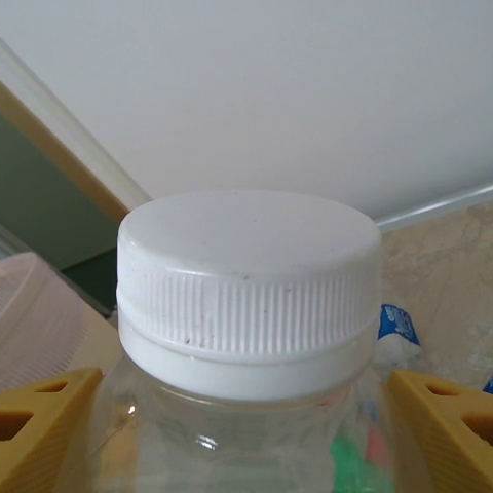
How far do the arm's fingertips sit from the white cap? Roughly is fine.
Measured at the fingertips, my distance to the white cap is 43 millimetres.
